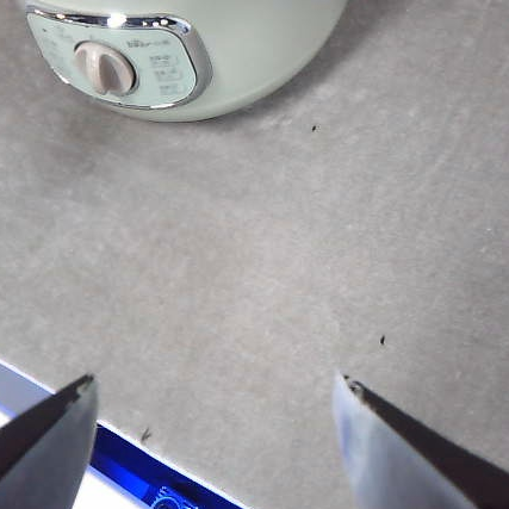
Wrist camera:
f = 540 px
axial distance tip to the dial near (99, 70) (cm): 24
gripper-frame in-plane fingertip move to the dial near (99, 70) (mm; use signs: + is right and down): -76, -75
